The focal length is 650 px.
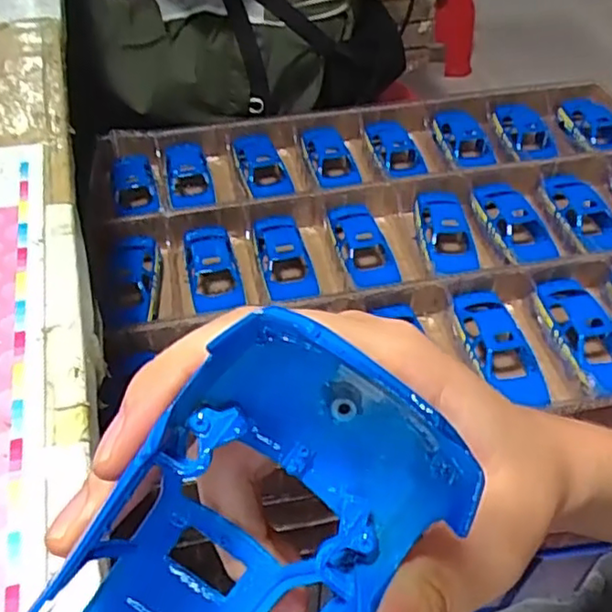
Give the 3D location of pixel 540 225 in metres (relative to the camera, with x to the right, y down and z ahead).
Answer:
(0.241, -0.083, 0.664)

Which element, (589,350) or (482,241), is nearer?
(589,350)

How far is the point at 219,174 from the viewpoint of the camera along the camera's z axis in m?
0.763

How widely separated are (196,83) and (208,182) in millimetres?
178

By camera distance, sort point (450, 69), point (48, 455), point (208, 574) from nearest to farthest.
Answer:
point (208, 574)
point (48, 455)
point (450, 69)

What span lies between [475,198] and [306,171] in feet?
0.626

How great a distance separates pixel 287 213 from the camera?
0.669 metres

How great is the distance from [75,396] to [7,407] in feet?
0.090

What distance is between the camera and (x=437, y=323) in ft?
1.988

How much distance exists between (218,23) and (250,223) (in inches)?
11.34

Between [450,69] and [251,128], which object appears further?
[450,69]

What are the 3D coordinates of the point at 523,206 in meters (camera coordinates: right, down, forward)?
(0.223, -0.101, 0.661)

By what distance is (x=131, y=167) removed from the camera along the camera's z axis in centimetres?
70.3

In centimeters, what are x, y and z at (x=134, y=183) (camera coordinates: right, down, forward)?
(-18.5, -13.3, 70.0)

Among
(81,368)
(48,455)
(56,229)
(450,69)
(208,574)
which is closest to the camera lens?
(208,574)

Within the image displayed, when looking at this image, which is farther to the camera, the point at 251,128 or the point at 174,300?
the point at 251,128

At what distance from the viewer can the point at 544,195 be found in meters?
0.694

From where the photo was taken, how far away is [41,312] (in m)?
0.307

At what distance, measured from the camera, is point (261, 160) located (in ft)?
2.371

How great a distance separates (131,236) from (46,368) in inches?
14.55

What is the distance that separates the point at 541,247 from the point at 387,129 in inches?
9.77

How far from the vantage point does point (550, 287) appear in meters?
0.600

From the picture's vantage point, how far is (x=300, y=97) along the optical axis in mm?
855
